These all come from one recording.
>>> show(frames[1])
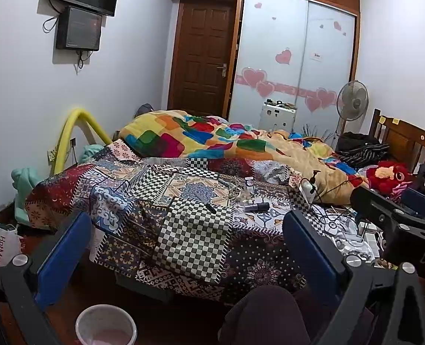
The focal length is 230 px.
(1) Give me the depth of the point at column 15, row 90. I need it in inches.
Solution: That's 31.7 in.
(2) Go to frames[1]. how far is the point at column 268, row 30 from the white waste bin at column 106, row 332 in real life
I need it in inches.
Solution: My estimate is 111.5 in.
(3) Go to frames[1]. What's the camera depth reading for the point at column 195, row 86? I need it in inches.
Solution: 121.9 in, roughly.
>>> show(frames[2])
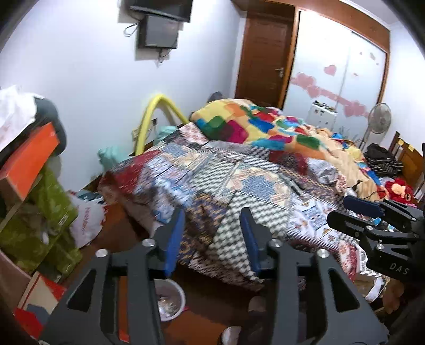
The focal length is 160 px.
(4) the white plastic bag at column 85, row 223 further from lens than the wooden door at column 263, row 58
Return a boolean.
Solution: false
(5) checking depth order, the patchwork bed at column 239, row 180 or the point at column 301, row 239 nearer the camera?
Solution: The point at column 301, row 239.
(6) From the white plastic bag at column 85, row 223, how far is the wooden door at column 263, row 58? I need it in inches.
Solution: Looks like 124.1 in.
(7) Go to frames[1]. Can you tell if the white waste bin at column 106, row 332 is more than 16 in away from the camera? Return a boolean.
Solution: true
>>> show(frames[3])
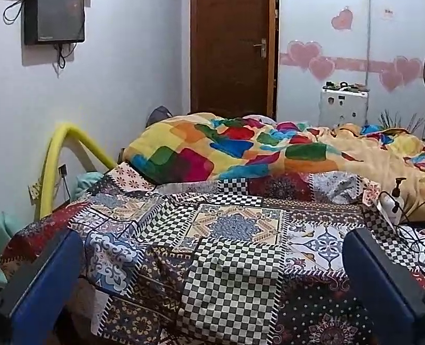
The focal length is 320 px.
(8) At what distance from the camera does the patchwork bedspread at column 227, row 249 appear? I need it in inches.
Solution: The depth is 27.3 in.
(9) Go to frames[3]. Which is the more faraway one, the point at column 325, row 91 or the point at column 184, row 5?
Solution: I think the point at column 184, row 5.
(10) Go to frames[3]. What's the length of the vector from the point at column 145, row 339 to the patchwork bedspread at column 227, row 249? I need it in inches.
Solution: 10.6 in or so.
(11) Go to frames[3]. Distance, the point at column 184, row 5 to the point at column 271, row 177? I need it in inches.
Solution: Around 104.9 in, point to point.
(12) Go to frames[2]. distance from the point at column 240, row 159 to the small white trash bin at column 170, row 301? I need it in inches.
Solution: ~28.1 in
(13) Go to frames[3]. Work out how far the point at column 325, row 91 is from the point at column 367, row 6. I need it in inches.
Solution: Best guess: 34.1 in.
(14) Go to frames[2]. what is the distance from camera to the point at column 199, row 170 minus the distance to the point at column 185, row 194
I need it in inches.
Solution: By about 4.0 in.
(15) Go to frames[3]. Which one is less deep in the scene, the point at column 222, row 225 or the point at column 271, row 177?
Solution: The point at column 222, row 225 is nearer the lens.
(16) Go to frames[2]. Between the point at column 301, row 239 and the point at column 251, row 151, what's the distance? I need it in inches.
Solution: It's about 19.8 in.
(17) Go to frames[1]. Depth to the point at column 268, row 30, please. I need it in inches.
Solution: About 84.5 in.
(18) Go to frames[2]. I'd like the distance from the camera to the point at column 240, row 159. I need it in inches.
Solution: That's 26.9 in.
